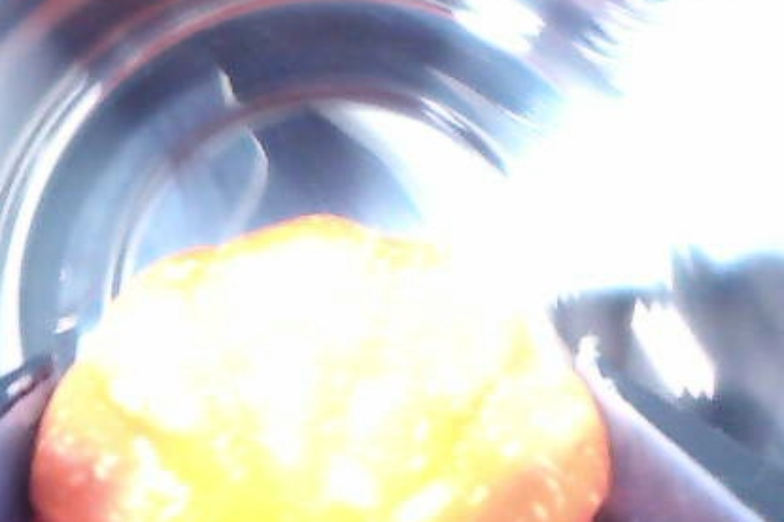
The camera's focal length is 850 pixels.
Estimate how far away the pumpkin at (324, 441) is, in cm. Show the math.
Actual span ≈ 7.2 cm
Opposite edges: (38, 441), (605, 441)
Span in the image = 605 − 38 = 567 px
Distance = focal length × actual span / span in the image = 850 × 7.2 / 567 = 10.8 cm
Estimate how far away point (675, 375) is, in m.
0.218
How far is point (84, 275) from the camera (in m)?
0.260
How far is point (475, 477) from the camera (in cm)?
10.1
